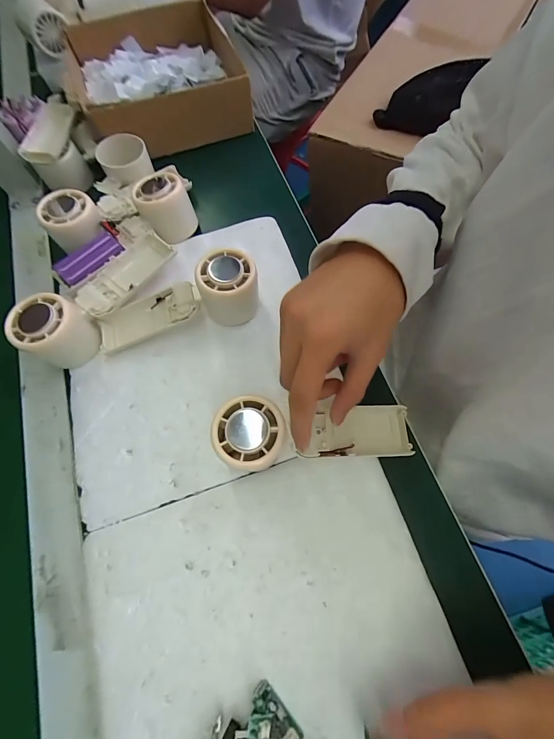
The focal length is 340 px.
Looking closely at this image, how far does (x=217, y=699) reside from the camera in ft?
0.810

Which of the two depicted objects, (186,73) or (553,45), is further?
(186,73)

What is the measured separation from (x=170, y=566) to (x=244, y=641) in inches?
3.00

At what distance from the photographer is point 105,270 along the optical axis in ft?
1.148

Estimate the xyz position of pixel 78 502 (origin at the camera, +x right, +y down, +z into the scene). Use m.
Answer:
(-0.169, 0.113, 0.304)

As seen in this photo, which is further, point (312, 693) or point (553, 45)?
point (312, 693)

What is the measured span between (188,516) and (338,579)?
128mm

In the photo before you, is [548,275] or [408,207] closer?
[548,275]

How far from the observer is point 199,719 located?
0.801ft

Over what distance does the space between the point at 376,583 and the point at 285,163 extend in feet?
3.626

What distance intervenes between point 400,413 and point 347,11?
37.30 inches

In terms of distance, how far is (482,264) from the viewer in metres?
0.233

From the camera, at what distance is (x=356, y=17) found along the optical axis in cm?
75.2

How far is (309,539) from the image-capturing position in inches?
10.93

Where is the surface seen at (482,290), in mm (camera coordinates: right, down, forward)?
(154, -59, 243)

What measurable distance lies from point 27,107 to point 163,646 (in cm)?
58.5

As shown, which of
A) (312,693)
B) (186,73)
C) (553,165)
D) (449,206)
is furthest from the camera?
(186,73)

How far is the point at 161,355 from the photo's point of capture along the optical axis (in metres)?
0.338

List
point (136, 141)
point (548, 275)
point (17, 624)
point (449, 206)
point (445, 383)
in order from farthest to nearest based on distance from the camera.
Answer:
1. point (136, 141)
2. point (17, 624)
3. point (445, 383)
4. point (449, 206)
5. point (548, 275)

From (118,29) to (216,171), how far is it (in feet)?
0.836

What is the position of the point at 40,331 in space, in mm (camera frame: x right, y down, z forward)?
(-201, -33, 299)

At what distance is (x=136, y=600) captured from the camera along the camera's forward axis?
269 millimetres

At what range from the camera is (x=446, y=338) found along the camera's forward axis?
298 millimetres
